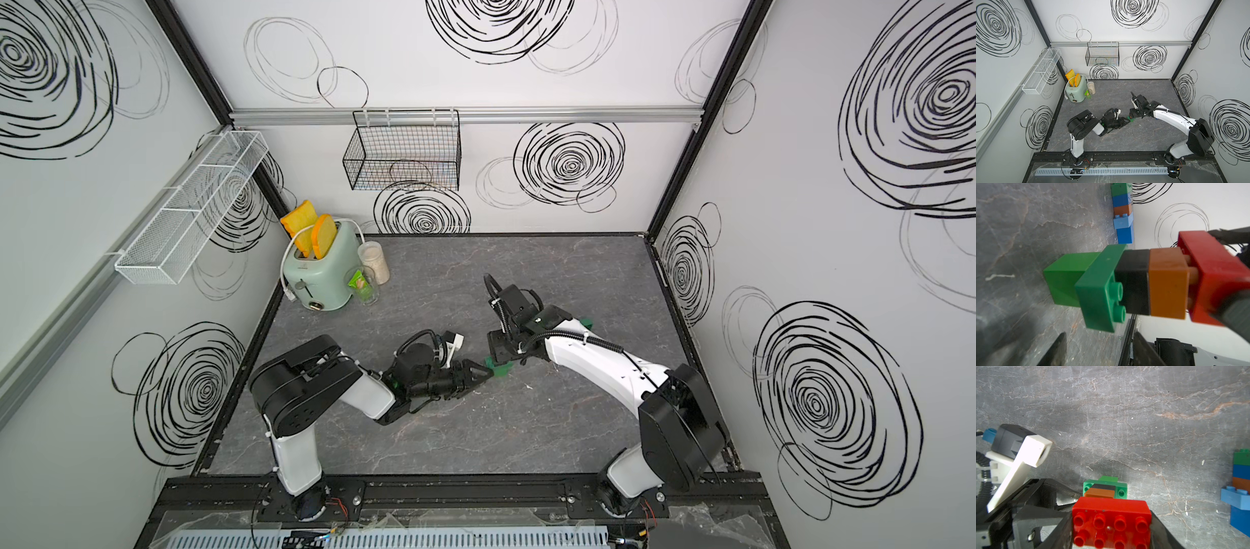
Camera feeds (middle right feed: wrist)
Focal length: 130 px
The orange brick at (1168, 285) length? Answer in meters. roughly 0.041 meters
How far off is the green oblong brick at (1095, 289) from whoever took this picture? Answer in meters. roughly 0.071 meters
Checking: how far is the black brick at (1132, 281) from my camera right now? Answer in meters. roughly 0.078 meters
